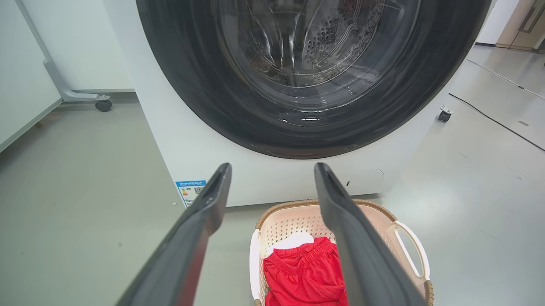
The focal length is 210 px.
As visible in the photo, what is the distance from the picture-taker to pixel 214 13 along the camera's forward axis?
0.909 feet

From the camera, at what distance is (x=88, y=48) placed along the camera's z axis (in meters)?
0.880

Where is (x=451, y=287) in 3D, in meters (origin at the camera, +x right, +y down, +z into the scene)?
(0.447, 0.312, 0.497)

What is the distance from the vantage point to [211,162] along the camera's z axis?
0.461m

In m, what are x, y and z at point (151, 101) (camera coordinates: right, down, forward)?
(-0.217, -0.111, 0.363)

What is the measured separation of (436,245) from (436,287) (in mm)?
141

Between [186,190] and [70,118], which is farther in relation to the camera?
[70,118]

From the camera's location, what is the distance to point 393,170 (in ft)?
1.798

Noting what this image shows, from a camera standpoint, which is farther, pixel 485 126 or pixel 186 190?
pixel 485 126

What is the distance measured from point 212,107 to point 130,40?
0.500 feet

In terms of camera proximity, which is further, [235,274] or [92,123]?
[92,123]

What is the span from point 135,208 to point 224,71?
0.504 metres

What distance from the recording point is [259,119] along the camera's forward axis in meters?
0.381

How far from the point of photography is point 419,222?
2.106 ft

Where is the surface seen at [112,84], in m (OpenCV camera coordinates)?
(-0.811, -0.398, 1.006)

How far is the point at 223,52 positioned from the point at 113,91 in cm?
105.3

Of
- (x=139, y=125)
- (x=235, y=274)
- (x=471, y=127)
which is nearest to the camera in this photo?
(x=235, y=274)

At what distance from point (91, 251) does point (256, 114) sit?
53.2cm

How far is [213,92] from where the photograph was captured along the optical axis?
1.111 feet

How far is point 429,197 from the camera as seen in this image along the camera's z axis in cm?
73.0

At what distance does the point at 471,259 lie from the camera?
1.848 ft

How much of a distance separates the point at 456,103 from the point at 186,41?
1.832 metres

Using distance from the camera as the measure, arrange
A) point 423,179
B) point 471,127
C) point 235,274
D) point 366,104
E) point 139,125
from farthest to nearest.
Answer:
point 471,127
point 139,125
point 423,179
point 235,274
point 366,104
